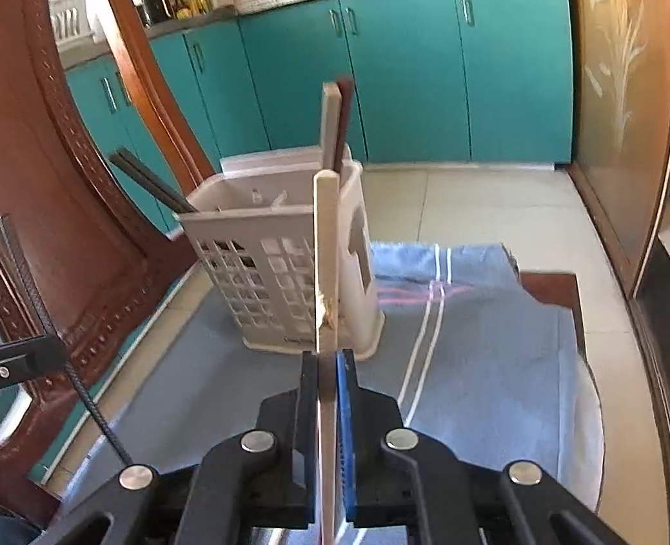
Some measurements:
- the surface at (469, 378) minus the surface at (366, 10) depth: -906 mm
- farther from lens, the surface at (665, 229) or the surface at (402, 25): The surface at (402, 25)
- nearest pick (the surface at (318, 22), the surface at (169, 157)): The surface at (169, 157)
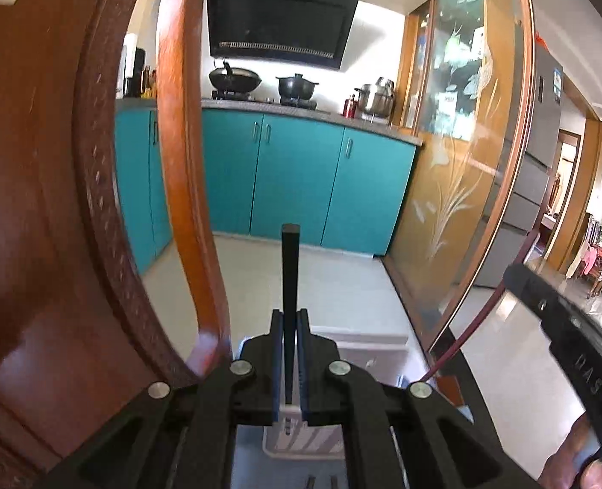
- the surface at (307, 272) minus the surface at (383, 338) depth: 1134 mm
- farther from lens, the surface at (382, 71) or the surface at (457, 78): The surface at (382, 71)
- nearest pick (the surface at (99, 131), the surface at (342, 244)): The surface at (99, 131)
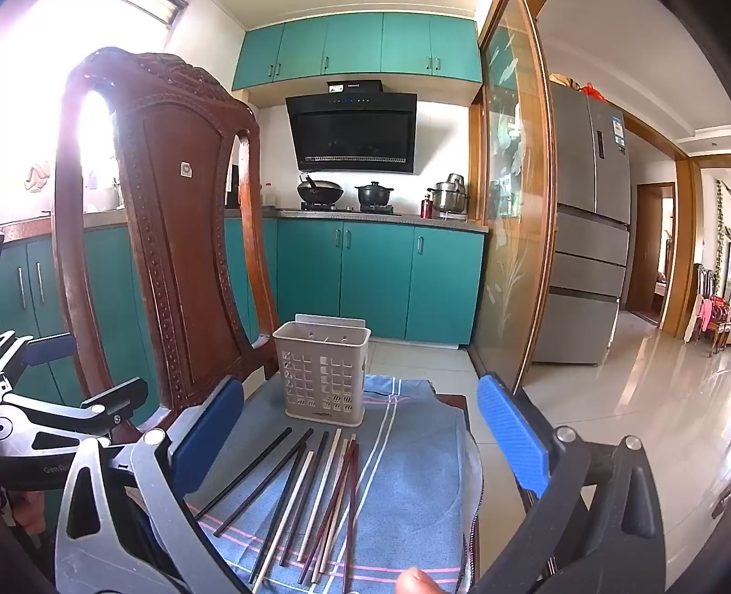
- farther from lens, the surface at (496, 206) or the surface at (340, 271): The surface at (340, 271)
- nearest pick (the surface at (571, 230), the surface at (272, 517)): The surface at (272, 517)
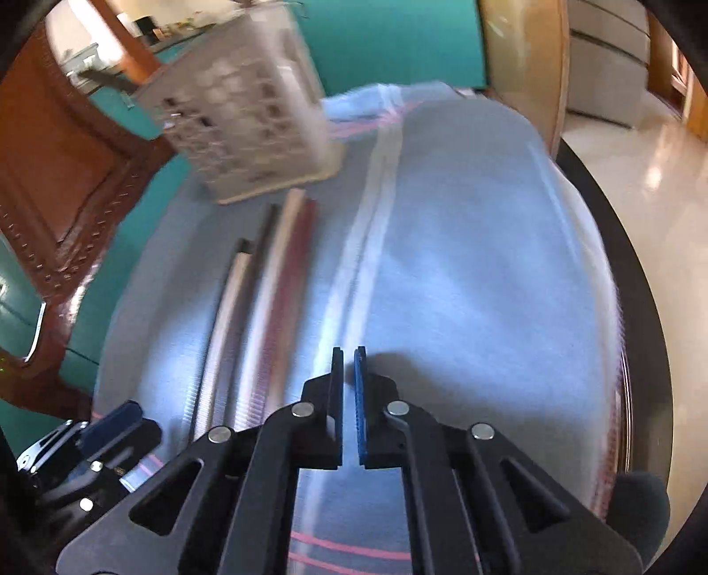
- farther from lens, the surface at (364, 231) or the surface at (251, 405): The surface at (364, 231)
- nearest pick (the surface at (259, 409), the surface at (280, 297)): The surface at (259, 409)
